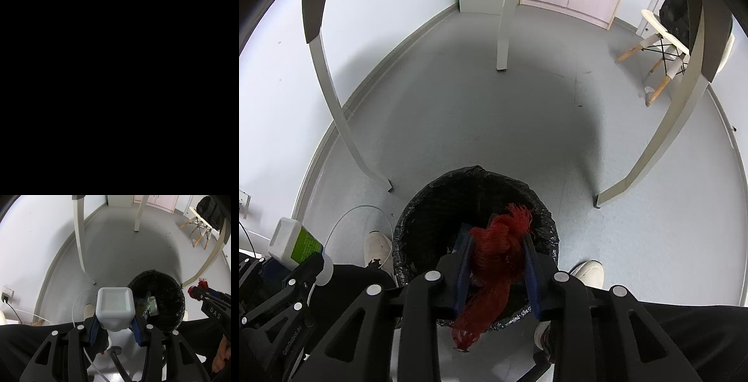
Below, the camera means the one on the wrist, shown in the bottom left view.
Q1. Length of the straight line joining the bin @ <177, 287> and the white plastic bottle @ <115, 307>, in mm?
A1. About 328mm, straight-line.

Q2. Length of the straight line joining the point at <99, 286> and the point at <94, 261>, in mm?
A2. About 210mm, straight-line.

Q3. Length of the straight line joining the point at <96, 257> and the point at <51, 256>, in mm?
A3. About 398mm, straight-line.

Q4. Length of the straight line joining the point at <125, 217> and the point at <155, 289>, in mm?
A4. About 984mm, straight-line.

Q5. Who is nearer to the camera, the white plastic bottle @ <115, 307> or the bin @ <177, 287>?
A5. Going with the white plastic bottle.

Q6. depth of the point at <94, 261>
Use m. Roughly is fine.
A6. Close to 0.64m.

